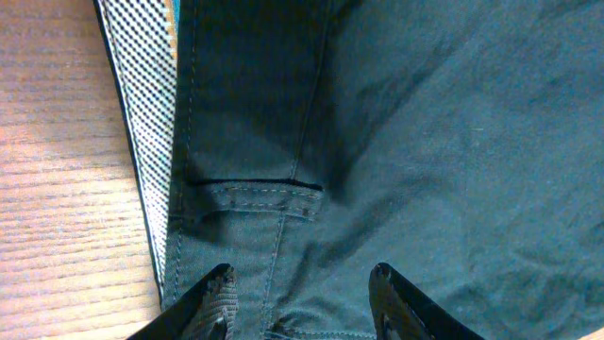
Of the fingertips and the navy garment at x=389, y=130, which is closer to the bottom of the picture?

The fingertips.

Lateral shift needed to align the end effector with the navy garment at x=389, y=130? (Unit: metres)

0.03 metres to the right.

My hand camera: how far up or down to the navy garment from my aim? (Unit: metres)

0.03 metres up.

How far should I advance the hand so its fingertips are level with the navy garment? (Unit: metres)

0.05 metres.

